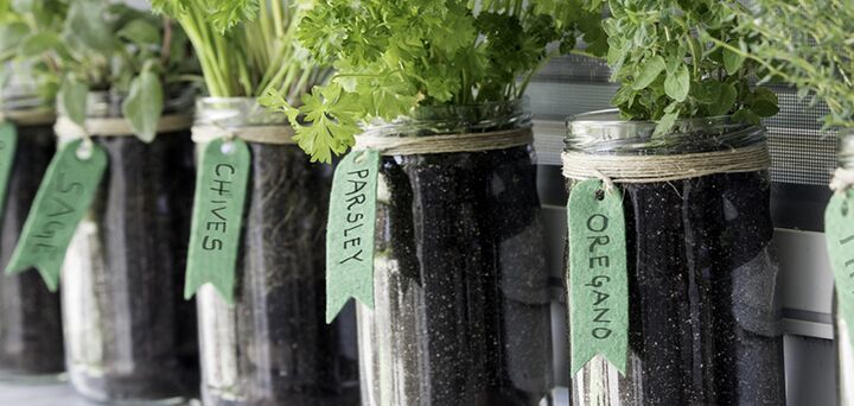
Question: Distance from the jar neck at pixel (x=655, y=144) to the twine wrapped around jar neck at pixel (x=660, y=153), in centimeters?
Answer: 0.4 centimeters.

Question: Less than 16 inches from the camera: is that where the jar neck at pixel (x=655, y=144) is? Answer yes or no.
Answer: No.

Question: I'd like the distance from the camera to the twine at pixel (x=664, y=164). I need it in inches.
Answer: 32.4 inches.

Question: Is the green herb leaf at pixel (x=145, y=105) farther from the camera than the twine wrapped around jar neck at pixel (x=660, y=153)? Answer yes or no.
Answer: Yes.

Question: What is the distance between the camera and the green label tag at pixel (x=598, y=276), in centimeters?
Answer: 83.8 centimeters.

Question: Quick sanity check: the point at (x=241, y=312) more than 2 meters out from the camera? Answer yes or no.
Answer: No.

